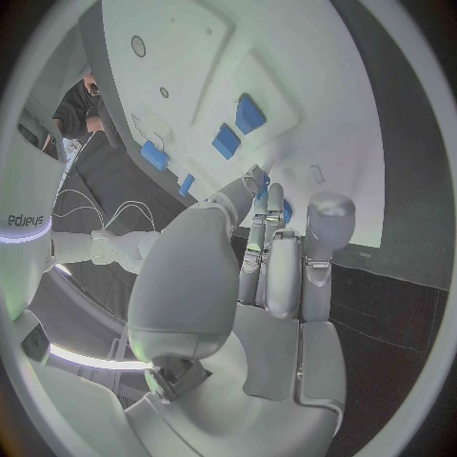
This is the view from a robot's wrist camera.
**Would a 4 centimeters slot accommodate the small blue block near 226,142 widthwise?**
Yes

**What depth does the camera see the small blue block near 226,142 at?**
0.108 meters

